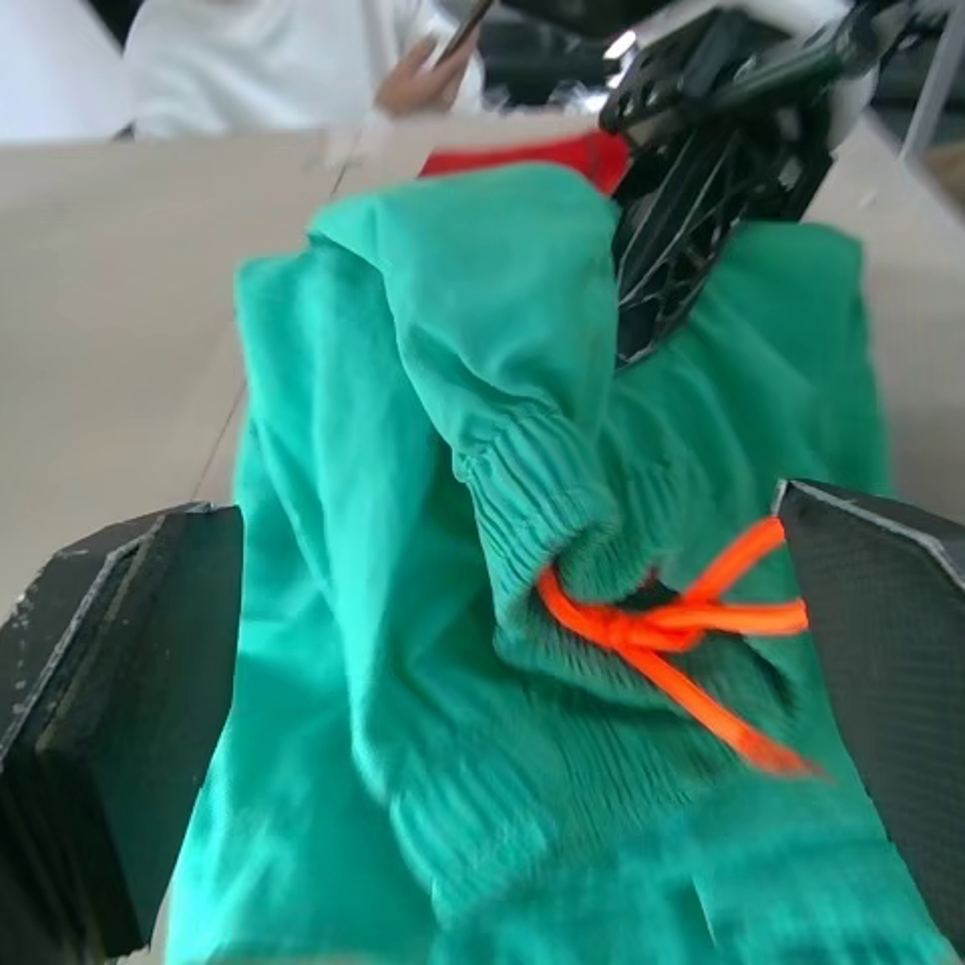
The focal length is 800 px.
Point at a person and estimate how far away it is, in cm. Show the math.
Position in the image: (308, 63)
Edges: (129, 69), (481, 69)
Size in pixels = 481 - 129 = 352 px
True size ≈ 40.2 cm
Depth = focal length × true size / size in pixels = 800 × 40.2 / 352 = 91.4 cm
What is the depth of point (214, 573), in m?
0.09
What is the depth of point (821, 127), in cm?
21.3
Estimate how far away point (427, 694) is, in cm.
14.5
